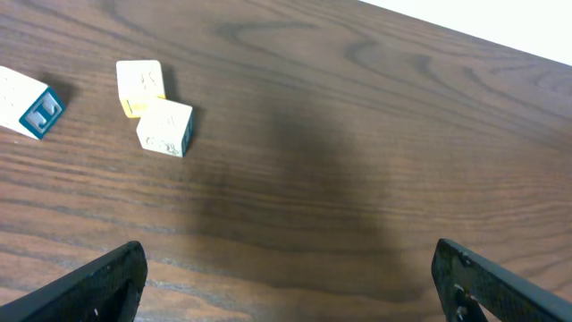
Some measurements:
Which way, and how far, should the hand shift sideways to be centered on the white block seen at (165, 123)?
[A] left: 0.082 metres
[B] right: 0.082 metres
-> A
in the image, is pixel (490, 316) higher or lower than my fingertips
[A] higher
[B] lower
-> B
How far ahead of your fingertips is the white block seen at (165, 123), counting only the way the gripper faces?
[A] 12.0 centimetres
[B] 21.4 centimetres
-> A
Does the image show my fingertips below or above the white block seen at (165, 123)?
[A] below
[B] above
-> A
